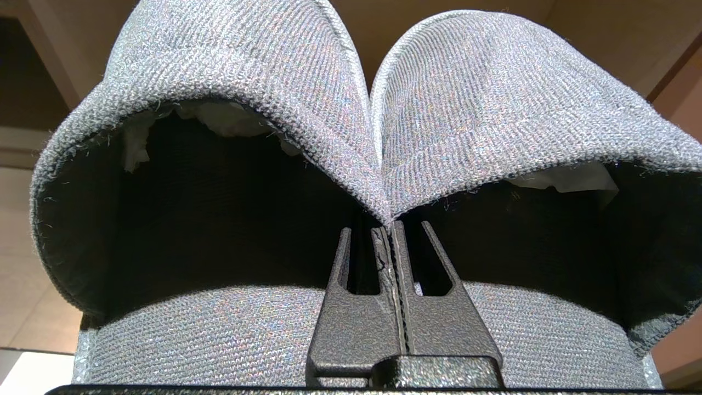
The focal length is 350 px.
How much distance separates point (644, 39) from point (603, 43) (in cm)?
12.4

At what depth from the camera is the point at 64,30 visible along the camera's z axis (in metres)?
0.689

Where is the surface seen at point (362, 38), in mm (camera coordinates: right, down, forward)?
(37, -502, 1107)

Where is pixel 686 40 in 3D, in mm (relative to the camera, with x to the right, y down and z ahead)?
(578, -271, 601)

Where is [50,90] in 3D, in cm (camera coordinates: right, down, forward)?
(-87.8, -31.5, 102.4)

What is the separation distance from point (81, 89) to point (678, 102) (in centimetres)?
116.7

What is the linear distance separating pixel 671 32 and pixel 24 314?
4.378 feet

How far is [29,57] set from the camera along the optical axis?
110.8 centimetres

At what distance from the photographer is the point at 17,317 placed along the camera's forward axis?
0.687 m

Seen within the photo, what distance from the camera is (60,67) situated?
2.283 ft

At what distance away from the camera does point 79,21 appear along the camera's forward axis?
2.368 feet

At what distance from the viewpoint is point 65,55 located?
697 millimetres

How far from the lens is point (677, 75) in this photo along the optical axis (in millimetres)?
629

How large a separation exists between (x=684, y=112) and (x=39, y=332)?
1.251m

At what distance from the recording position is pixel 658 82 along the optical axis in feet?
2.132

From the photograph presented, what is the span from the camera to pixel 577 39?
89.7 cm
